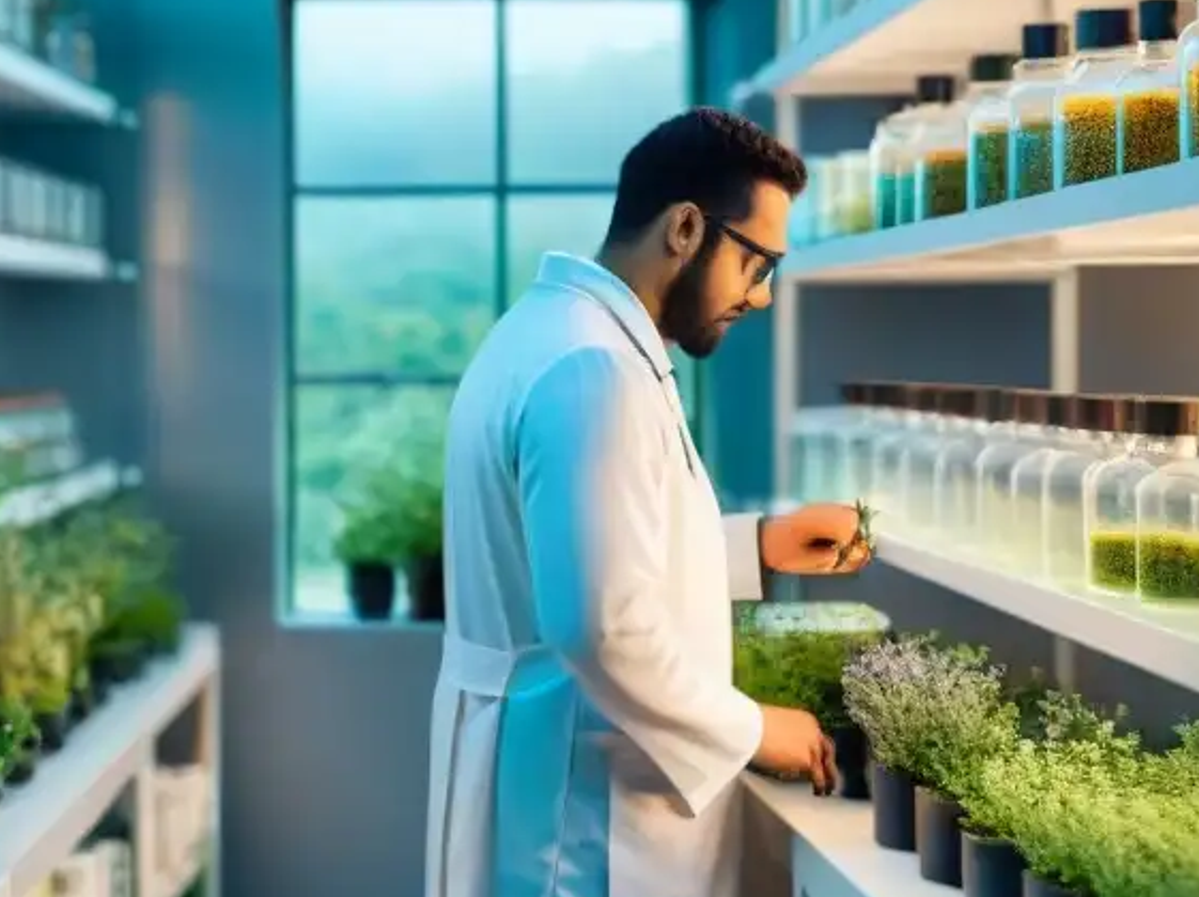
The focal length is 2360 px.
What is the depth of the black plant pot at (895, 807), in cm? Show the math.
Opposite edges: (892, 768), (892, 850)
Actual size ≈ 9.7 cm
Apparent size = 850 − 768 = 82 px
Distance = focal length × actual size / apparent size = 2360 × 9.7 / 82 = 279.2 cm
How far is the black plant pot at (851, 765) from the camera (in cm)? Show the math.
Opposite edges: (847, 721), (855, 800)
Actual size ≈ 10.5 cm
Apparent size = √((855 − 847)² + (800 − 721)²) = 79 px
Distance = focal length × actual size / apparent size = 2360 × 10.5 / 79 = 313.7 cm
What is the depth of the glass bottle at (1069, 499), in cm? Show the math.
Opposite edges: (1103, 394), (1050, 577)
Actual size ≈ 22.7 cm
Apparent size = √((1103 − 1050)² + (577 − 394)²) = 191 px
Distance = focal length × actual size / apparent size = 2360 × 22.7 / 191 = 280.5 cm
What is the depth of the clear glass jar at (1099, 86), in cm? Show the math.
Opposite edges: (1104, 7), (1079, 184)
Actual size ≈ 19.1 cm
Apparent size = √((1104 − 1079)² + (184 − 7)²) = 179 px
Distance = focal length × actual size / apparent size = 2360 × 19.1 / 179 = 251.8 cm
